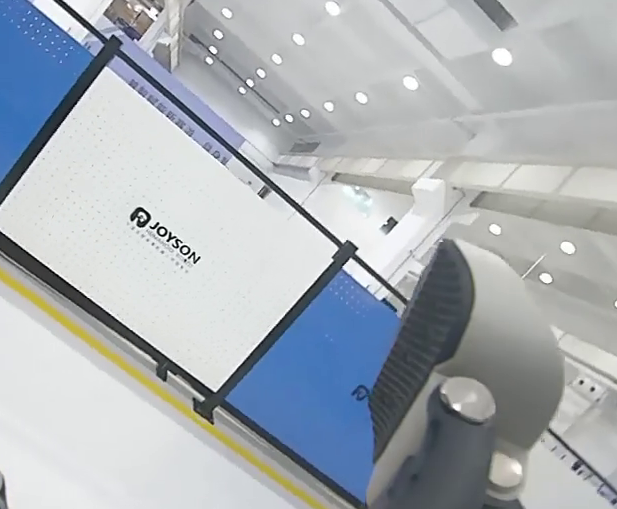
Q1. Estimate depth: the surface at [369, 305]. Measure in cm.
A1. 258.1

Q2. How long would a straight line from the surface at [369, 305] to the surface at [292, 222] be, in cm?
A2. 58.9

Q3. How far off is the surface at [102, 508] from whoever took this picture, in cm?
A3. 137.4

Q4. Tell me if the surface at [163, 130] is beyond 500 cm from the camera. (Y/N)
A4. N

